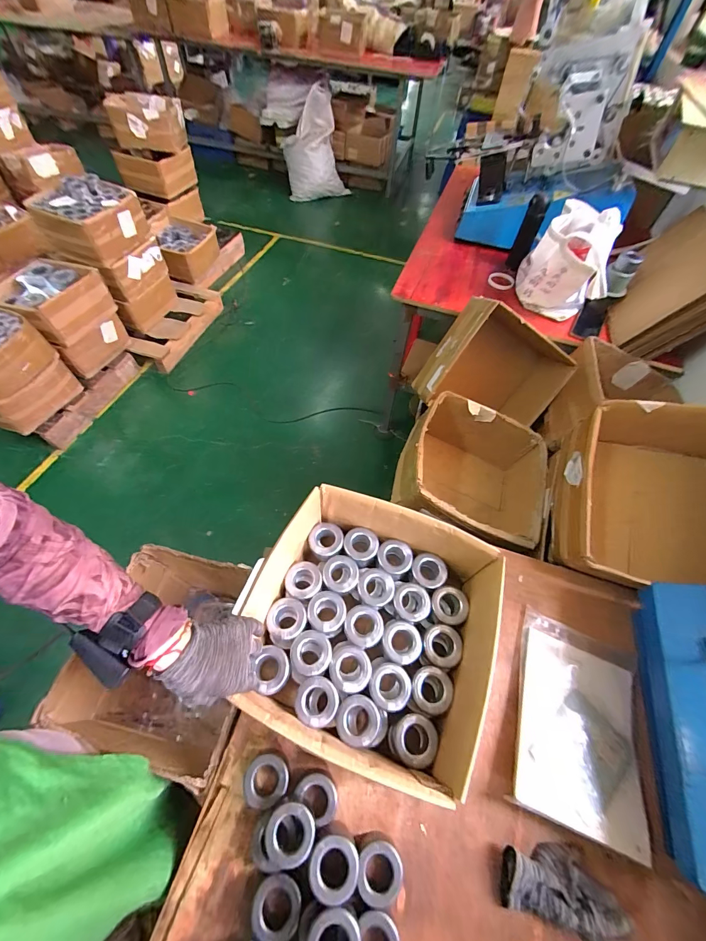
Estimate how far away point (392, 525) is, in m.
0.47
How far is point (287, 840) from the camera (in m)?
0.44
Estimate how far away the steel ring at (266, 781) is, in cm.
50.4
